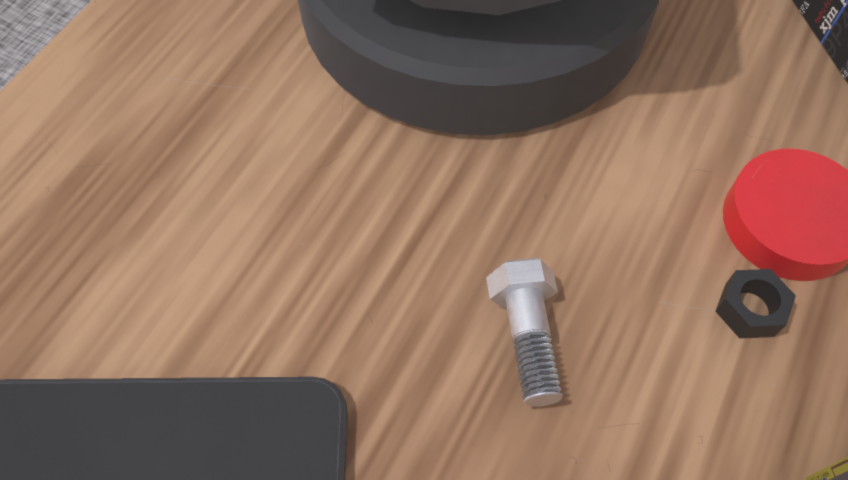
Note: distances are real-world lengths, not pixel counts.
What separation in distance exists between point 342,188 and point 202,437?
0.318 ft

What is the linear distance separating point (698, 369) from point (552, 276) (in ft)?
0.17

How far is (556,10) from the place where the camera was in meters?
0.27

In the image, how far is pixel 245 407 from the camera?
22.9 cm

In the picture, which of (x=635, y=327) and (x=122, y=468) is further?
(x=635, y=327)

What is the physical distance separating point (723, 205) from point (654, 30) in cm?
8.3

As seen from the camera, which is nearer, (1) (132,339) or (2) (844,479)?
(2) (844,479)

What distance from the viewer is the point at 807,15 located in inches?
12.21

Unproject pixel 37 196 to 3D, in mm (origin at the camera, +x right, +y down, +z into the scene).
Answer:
(-136, -15, 275)

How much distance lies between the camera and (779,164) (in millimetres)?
265

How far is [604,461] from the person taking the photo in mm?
230

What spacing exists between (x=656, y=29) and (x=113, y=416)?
0.24m

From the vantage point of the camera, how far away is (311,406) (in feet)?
0.75

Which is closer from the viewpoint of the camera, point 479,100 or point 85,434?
point 85,434

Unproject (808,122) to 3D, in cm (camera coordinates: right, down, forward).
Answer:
(14.2, -4.3, 28.9)

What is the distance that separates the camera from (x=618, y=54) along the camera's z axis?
0.27m

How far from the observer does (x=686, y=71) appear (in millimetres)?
301

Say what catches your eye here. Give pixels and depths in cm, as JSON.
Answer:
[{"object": "cap", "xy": [790, 214], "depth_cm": 25.5}, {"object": "nut", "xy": [764, 290], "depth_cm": 25.0}]
